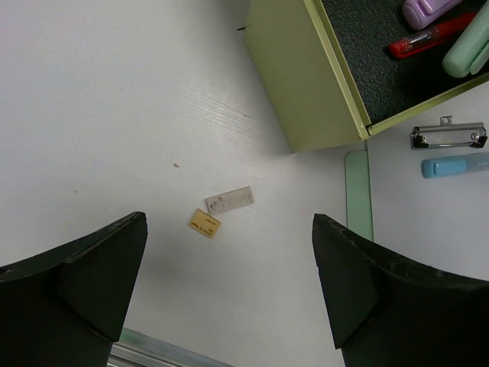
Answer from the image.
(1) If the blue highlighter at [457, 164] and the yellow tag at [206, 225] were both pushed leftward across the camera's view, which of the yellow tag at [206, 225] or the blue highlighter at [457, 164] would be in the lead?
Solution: the yellow tag
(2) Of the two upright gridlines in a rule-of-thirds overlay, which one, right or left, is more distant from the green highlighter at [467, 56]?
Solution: left
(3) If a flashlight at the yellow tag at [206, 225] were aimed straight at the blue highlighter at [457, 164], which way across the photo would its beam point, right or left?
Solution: right
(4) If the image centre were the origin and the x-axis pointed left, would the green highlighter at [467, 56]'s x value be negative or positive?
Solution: negative
